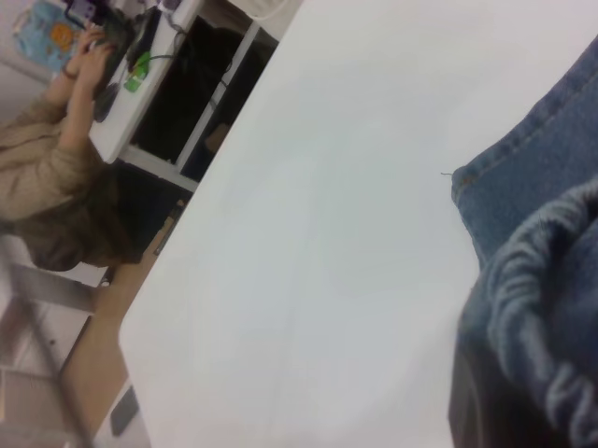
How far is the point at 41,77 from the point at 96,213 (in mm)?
1137

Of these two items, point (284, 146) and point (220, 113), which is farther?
point (220, 113)

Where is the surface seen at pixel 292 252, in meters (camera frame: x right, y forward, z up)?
(-0.001, 0.552, -0.022)

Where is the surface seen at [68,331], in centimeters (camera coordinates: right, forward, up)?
(-114.3, 290.2, -51.8)

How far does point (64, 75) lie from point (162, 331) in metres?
1.770

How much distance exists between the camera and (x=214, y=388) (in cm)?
56.4

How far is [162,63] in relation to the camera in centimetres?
153.8

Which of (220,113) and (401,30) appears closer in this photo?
(401,30)

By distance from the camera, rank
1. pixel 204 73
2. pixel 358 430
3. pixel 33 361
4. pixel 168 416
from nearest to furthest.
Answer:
pixel 358 430, pixel 168 416, pixel 204 73, pixel 33 361

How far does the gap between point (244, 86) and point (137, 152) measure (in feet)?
1.166

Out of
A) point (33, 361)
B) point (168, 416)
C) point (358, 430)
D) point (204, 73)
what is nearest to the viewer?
point (358, 430)

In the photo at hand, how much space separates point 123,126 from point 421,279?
1308mm

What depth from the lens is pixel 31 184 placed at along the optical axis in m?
1.816

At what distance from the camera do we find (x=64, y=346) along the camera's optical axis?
115.25 inches

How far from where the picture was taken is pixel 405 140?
0.504m

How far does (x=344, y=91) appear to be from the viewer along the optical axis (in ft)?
1.936

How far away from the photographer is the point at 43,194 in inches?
71.50

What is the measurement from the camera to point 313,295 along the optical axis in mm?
507

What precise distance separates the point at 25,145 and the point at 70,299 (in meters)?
1.124

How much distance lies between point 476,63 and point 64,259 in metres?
1.743

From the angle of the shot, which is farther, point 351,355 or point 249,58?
point 249,58

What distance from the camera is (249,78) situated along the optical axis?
5.364 ft

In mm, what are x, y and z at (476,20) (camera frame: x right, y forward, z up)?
(157, 495, 181)
